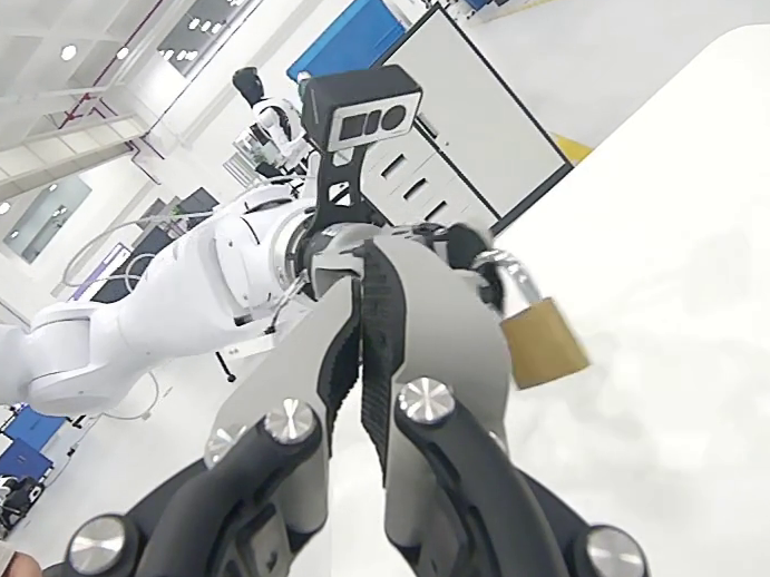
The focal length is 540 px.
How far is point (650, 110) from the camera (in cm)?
52.9
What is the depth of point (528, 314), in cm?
22.1
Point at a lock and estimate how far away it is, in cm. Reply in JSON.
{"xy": [544, 349], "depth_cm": 22.4}
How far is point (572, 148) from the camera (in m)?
2.37
